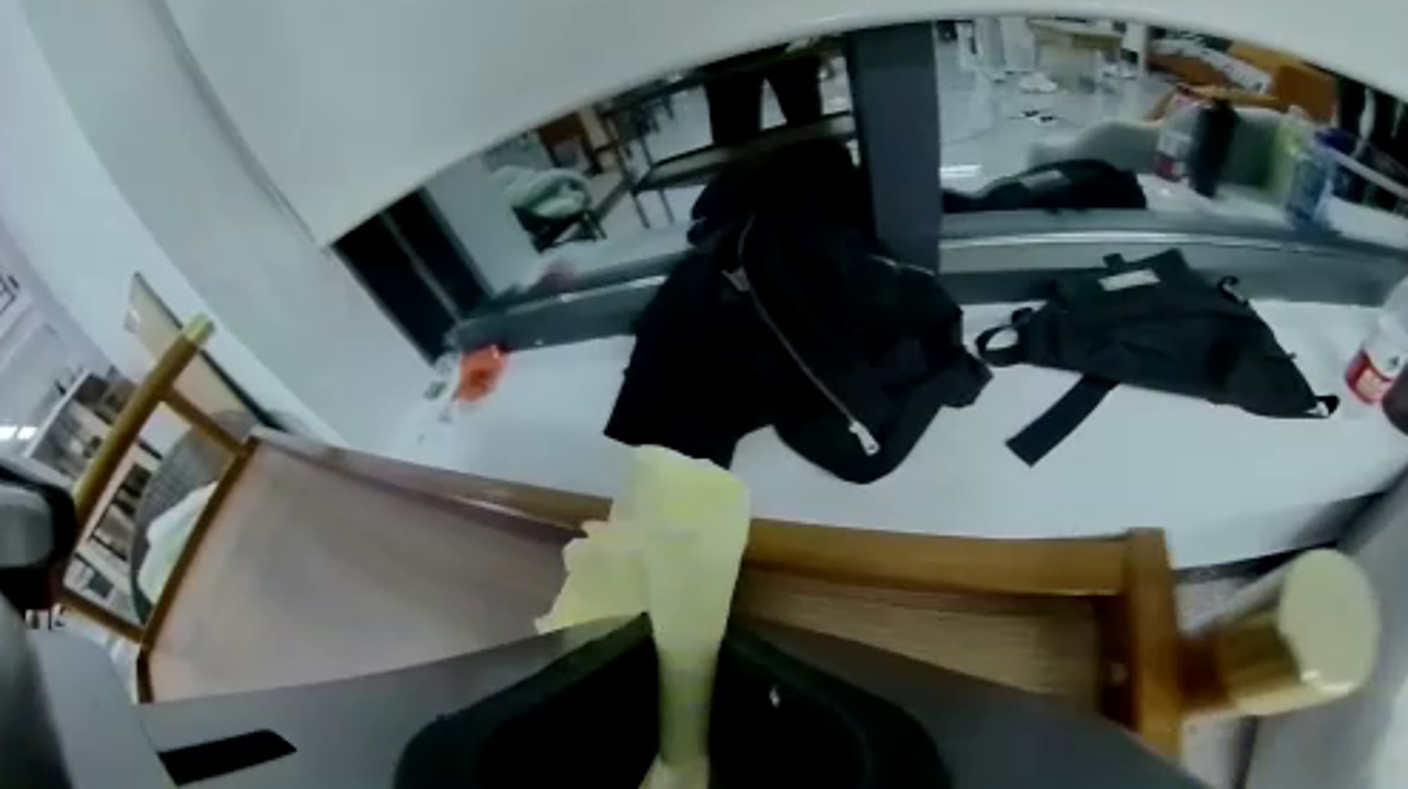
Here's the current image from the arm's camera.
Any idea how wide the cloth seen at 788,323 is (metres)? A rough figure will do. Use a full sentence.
The cloth seen at 788,323 has a width of 0.36 metres.
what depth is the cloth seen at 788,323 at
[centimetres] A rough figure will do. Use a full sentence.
In this image, the depth of the cloth seen at 788,323 is roughly 45 centimetres.
